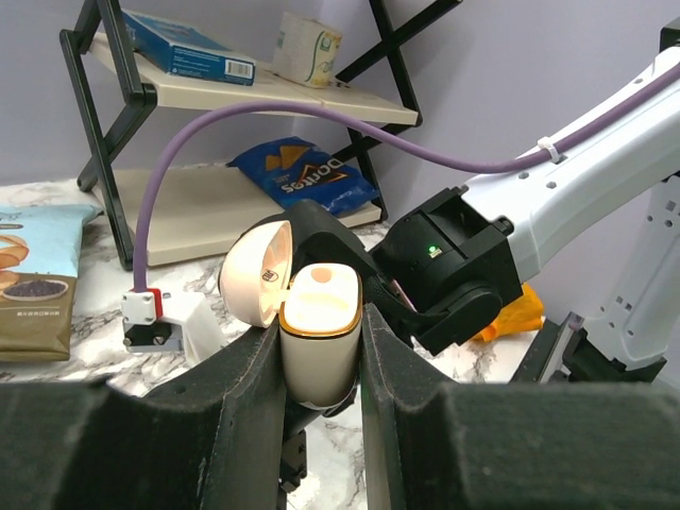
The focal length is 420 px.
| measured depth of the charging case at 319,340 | 10.6 cm |
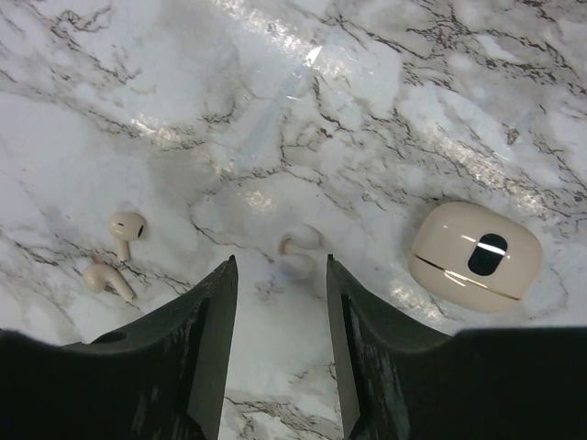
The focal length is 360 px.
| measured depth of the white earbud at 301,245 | 19.0 cm |
